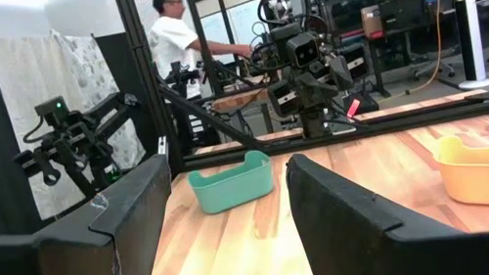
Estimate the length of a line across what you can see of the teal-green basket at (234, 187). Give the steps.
True size ≈ 14.0 cm
Edges: (197, 195), (271, 168)
Apparent size = √((271 − 197)² + (195 − 168)²) = 79 px
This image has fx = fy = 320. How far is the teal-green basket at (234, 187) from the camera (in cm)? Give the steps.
Depth = focal length × true size / apparent size = 320 × 14.0 / 79 = 56.7 cm
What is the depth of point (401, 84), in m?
3.858
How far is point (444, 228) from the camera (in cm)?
6.2
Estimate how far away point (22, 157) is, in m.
0.752
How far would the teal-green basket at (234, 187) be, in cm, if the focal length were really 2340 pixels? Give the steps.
Depth = focal length × true size / apparent size = 2340 × 14.0 / 79 = 414.7 cm
